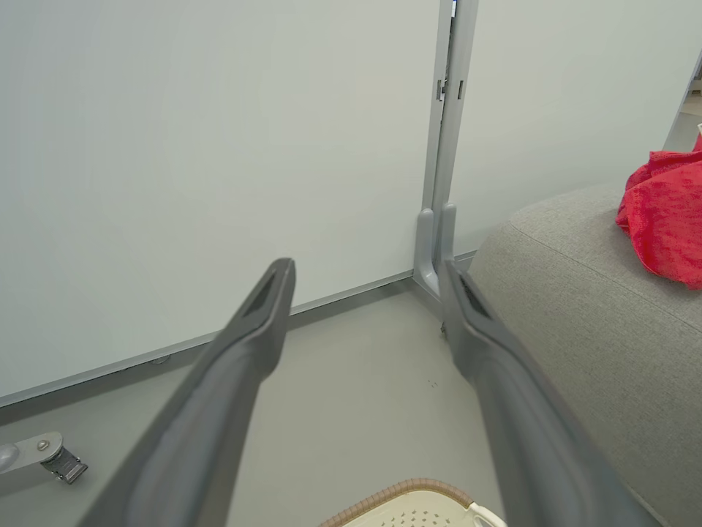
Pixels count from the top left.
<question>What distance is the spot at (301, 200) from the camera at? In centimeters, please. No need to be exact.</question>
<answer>~65 centimeters</answer>
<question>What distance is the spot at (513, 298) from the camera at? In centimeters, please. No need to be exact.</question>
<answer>~52 centimeters</answer>
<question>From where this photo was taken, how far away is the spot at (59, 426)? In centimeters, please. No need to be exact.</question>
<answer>~61 centimeters</answer>
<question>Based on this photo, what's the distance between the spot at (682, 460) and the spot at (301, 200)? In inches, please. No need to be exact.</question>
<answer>~24 inches</answer>
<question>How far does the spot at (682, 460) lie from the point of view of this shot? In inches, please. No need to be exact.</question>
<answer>~14 inches</answer>
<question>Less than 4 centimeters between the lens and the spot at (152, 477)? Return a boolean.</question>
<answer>false</answer>
